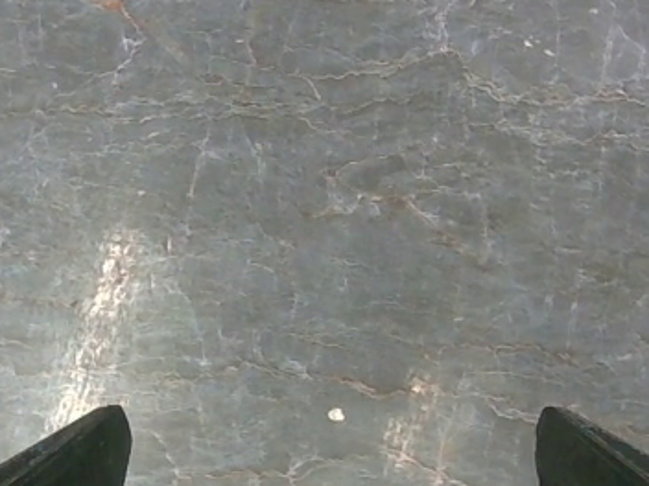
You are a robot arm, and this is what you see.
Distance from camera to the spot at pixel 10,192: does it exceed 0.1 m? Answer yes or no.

yes

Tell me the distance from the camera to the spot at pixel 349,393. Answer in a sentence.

It's roughly 0.329 m from the lens.

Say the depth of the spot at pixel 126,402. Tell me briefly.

Depth: 0.329 m.

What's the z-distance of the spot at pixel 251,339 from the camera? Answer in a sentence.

It's about 0.331 m away.

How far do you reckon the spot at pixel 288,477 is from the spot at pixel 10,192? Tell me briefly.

About 0.184 m, straight-line.

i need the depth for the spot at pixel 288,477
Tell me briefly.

Approximately 0.326 m.

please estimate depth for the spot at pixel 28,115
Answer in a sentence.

It's about 0.340 m away.

